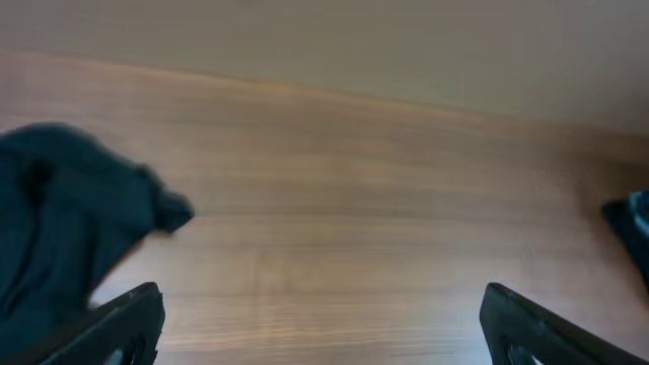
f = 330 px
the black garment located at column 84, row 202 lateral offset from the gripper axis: Left: 24.0 cm.
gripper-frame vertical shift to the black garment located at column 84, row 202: Down: 8.8 cm.
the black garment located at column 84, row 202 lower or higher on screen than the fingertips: Higher.
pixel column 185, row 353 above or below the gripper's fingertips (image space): Below.
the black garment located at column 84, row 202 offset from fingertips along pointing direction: 21.3 cm.
